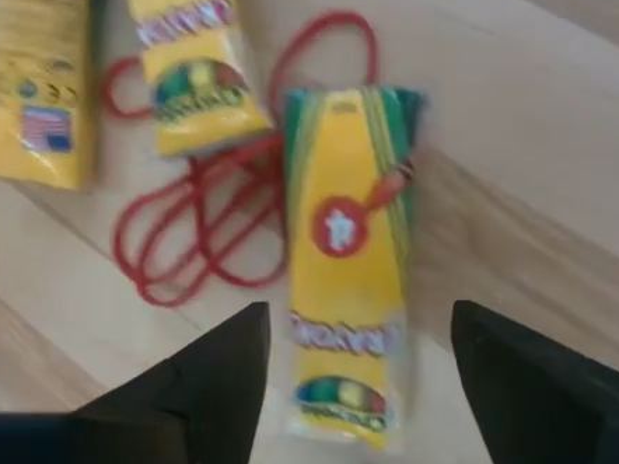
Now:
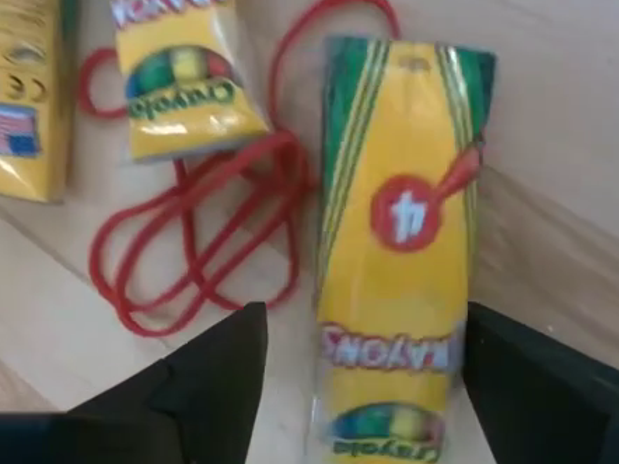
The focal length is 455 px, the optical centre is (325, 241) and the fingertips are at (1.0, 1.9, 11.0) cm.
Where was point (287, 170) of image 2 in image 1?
[279, 165]
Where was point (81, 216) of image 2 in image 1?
[105, 202]
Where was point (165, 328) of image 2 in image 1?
[177, 298]
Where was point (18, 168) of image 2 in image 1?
[54, 162]
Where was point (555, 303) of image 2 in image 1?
[505, 277]
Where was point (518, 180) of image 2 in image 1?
[470, 171]
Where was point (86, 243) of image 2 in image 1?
[108, 225]
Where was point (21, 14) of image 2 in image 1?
[57, 32]
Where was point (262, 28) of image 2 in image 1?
[265, 42]
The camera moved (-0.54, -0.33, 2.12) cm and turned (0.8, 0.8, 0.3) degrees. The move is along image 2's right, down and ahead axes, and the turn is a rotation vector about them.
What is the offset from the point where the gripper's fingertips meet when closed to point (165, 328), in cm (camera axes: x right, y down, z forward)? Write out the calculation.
Match in image 1: (177, 298)
Lens distortion: small
With the camera's turn undone = (177, 298) rotated by (-0.8, -0.8, -0.3) degrees = (170, 306)
Parallax in y = 306 - 328 = -22 px
Pixels from centre = 306 - 241 = 65 px
Depth = (focal length · move down - pixels from centre · move ahead) / parallax = (455 · (-0.33) - 65 · 2.12) / (-22) = (-150.15 - 137.8) / (-22) = -287.95 / (-22) = 13.1 cm
Right of the camera = (x - centre x) · depth / focal length = (165 - 325) · 13.1 / 455 = -4.6 cm
Down from the camera = (y - centre y) · depth / focal length = (328 - 241) · 13.1 / 455 = 2.5 cm
Offset = (right, down, depth) - fingertips = (-4.6, 2.5, 13.1) - (1.0, 1.9, 11.0) = (-5.6, 0.6, 2.1) cm
Between the fingers? no
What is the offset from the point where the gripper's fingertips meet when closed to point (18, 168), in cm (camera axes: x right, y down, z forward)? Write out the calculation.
Match in image 1: (54, 162)
Lens distortion: small
With the camera's turn undone = (54, 162) rotated by (-0.8, -0.8, -0.3) degrees = (46, 169)
Parallax in x = 46 - 18 = 28 px
Pixels from centre = 46 - 325 = -279 px
Depth = (focal length · move right - pixels from centre · move ahead) / parallax = (455 · (-0.54) - (-279) · 2.12) / 28 = (-245.7 - (-591.48)) / 28 = 345.78 / 28 = 12.3 cm
Right of the camera = (x - centre x) · depth / focal length = (18 - 325) · 12.3 / 455 = -8.3 cm
Down from the camera = (y - centre y) · depth / focal length = (168 - 241) · 12.3 / 455 = -2.0 cm
Offset = (right, down, depth) - fingertips = (-8.3, -2.0, 12.3) - (1.0, 1.9, 11.0) = (-9.3, -3.9, 1.3) cm
Between the fingers? no
